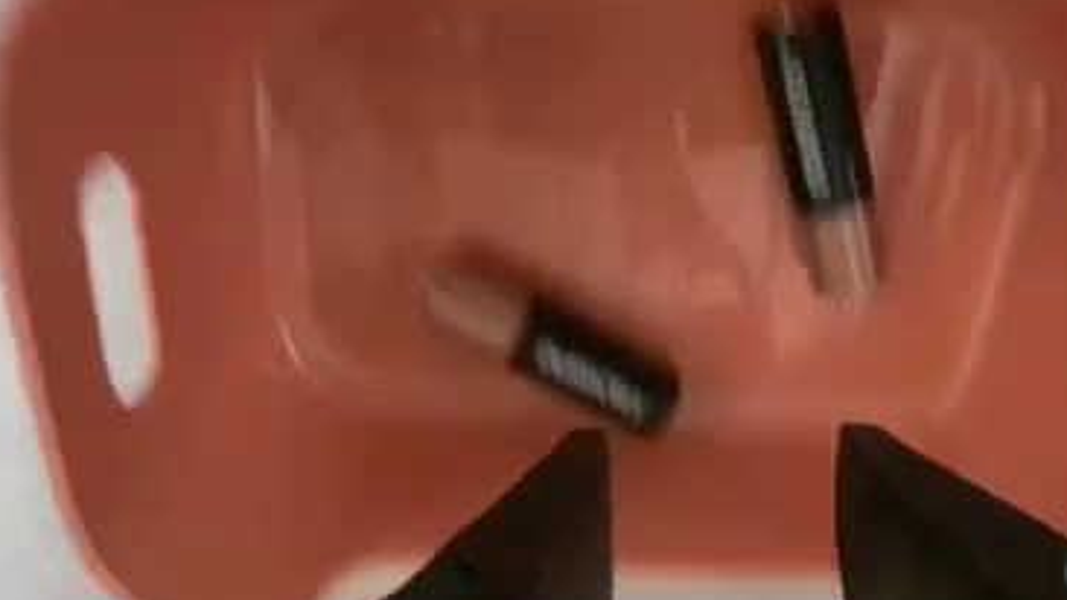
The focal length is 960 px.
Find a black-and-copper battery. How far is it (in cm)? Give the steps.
Position in the image: (803, 50)
Opposite edges: (793, 5), (853, 302)
Apparent span = √((853 - 793)² + (302 - 5)²) = 303 px
Actual span ≈ 4.9 cm
Depth = focal length · actual span / apparent span = 960 · 4.9 / 303 = 15.5 cm
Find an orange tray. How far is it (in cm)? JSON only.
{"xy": [330, 62], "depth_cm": 14.5}
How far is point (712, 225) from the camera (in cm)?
16.2
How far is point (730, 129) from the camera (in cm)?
15.4
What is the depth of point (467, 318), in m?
0.16
